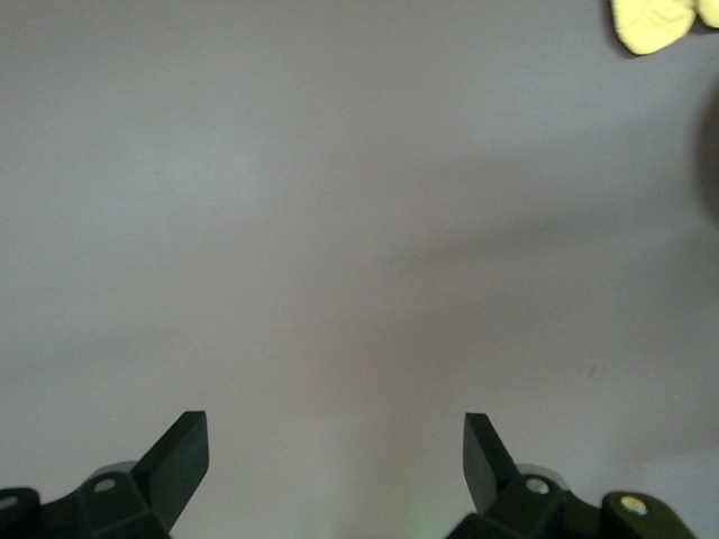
[request] Camera-to-spot at pixel (528, 399) range?
(A) 49.6 inches
(B) 97.4 inches
(C) 25.3 inches
(D) 12.9 inches
[reply] C
[request] Need depth of the spot at pixel (279, 468) from the camera.
(A) 25.7 inches
(B) 41.8 inches
(C) 110.2 inches
(D) 67.8 inches
[reply] A
[request] What's the length of the vector from the spot at pixel (528, 399) to the spot at pixel (434, 73)?
(A) 18.6 inches
(B) 29.3 inches
[reply] A
[request] Compare the depth of the spot at pixel (434, 73) and the spot at pixel (453, 446); which is closer to the camera?
(A) the spot at pixel (453, 446)
(B) the spot at pixel (434, 73)
[reply] B
[request] Estimate, in the real 3D scene, the distance from the spot at pixel (576, 266) to the spot at pixel (556, 382).
(A) 13.3 inches
(B) 3.5 inches
(C) 6.9 inches
[reply] C
[request] The spot at pixel (255, 83) from the spot at pixel (453, 446), distance?
(A) 22.6 inches
(B) 13.7 inches
(C) 5.0 inches
(D) 8.3 inches
[reply] A
[request] Is the spot at pixel (556, 382) nearer than 10 inches to the camera or not?
(A) Yes
(B) No
[reply] B
